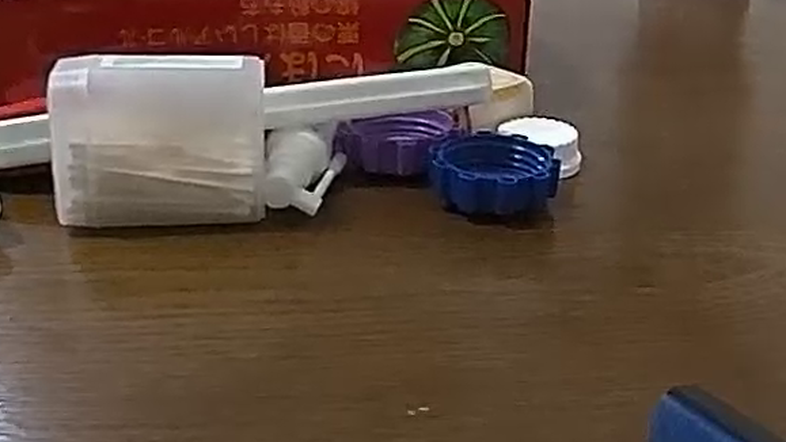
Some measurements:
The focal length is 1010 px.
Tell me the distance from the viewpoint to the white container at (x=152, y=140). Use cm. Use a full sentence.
Relative to the camera, the white container at (x=152, y=140) sits at a depth of 38.4 centimeters.
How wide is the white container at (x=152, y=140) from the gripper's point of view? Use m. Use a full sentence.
Measured across, the white container at (x=152, y=140) comes to 0.082 meters.
